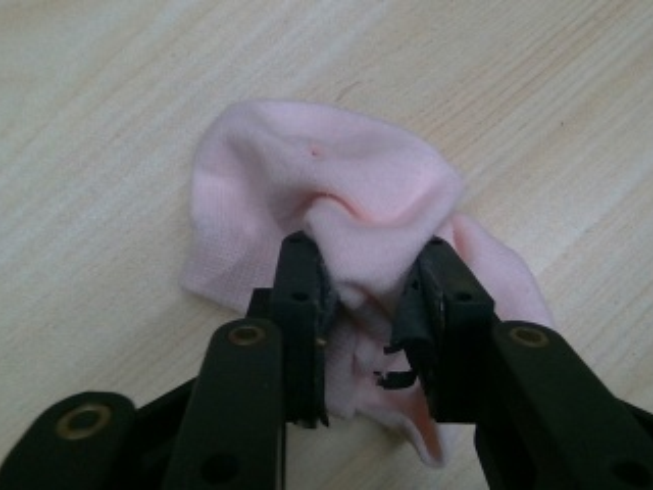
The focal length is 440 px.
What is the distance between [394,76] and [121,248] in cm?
8.7

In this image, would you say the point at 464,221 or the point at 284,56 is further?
the point at 284,56

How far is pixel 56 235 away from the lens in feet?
0.368

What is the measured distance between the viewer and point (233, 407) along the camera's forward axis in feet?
0.183

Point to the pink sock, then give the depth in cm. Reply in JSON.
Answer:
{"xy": [341, 194], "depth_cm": 9.2}

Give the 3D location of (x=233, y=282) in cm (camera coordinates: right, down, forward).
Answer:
(-2.0, 0.8, 9.7)

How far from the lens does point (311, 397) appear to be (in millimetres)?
75

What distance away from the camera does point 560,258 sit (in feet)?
0.401

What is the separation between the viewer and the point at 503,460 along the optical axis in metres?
0.069

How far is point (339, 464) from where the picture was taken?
4.38 inches

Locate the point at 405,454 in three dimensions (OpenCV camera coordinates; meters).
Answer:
(0.020, 0.053, 0.111)

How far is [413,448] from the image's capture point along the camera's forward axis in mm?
106

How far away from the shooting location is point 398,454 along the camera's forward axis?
4.38 inches

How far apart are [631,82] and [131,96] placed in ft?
0.470

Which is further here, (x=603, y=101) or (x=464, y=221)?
(x=603, y=101)

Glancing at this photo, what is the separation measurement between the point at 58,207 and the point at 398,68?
0.324 ft
